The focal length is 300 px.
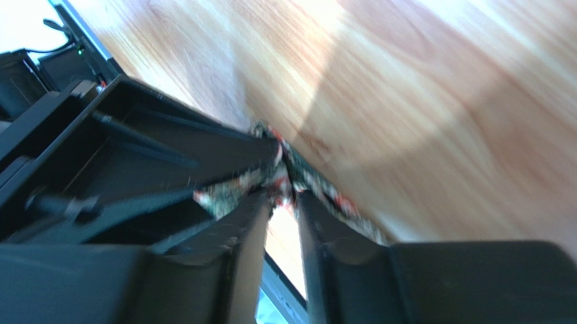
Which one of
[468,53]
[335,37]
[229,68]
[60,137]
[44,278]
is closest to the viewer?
[44,278]

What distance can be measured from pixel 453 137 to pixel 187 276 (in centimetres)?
6.9

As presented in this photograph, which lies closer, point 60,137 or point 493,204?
point 493,204

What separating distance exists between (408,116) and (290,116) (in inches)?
2.21

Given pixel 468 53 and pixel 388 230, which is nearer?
pixel 468 53

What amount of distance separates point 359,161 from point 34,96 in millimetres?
444

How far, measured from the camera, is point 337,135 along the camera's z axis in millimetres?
111

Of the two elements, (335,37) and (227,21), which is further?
(227,21)

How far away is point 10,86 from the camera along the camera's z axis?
353mm

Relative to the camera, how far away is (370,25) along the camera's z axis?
0.250 ft

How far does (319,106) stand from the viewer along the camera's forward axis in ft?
0.361

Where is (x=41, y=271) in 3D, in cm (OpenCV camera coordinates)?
(-2.7, 1.2, 3.2)

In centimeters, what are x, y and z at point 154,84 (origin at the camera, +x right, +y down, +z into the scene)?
(-12.5, -7.3, 27.6)

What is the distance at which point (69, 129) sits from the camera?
0.117 meters

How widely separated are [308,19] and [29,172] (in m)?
0.111

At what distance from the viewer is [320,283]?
0.240 feet

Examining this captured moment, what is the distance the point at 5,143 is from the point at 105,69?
13.83 inches

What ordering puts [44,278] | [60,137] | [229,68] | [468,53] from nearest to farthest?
1. [44,278]
2. [468,53]
3. [60,137]
4. [229,68]

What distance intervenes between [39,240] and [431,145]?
0.417 feet

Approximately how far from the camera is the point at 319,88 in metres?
0.104

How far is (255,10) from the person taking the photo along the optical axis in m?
0.108

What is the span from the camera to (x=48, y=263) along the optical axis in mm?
33

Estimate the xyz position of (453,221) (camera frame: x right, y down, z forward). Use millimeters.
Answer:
(50, 18, 91)
